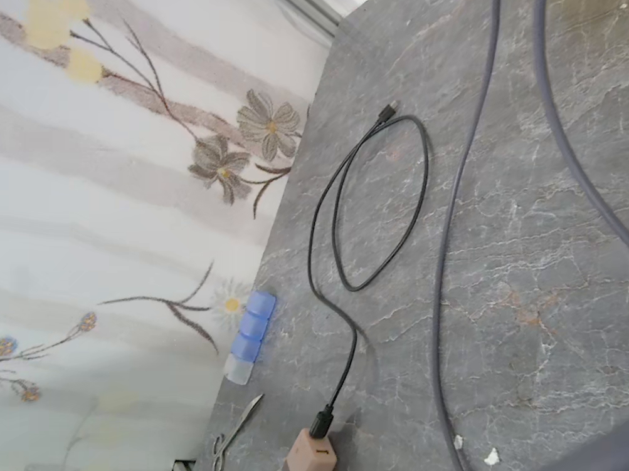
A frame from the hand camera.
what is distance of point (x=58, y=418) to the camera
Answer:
The camera is 64.2 cm from point (x=58, y=418).
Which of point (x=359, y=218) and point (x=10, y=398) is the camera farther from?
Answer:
My answer is point (x=10, y=398).
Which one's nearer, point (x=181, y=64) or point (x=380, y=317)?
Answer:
Looks like point (x=380, y=317).
